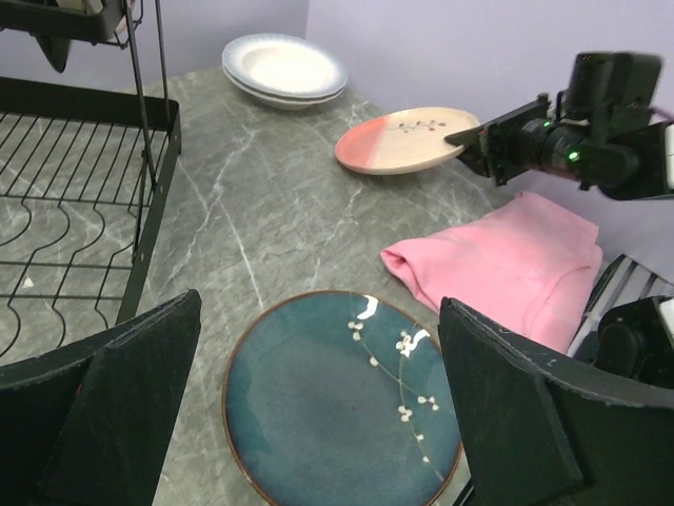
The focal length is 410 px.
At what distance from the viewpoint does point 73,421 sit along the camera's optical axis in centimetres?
7.7

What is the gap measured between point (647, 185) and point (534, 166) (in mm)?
139

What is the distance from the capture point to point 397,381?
0.396 m

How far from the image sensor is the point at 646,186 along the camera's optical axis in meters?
0.334

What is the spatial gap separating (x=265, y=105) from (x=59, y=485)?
677 mm

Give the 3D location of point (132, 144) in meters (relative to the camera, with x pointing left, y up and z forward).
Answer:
(0.273, 0.149, 0.549)

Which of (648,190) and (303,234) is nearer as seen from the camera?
(648,190)

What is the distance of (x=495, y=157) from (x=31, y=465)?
51.3 centimetres

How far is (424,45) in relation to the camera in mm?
673

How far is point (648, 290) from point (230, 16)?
783mm

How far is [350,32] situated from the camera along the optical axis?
760 mm

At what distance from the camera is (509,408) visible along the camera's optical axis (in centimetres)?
8.9

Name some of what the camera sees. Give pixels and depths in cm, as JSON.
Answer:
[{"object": "round teal plate", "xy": [342, 396], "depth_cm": 37.8}]

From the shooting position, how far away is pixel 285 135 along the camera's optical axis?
0.642 meters

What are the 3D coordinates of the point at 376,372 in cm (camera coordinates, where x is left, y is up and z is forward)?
(-4.0, -11.3, 40.0)

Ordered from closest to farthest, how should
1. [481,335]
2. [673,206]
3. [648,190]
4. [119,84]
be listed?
[481,335], [648,190], [673,206], [119,84]

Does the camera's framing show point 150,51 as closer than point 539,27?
No

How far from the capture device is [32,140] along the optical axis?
1.719ft
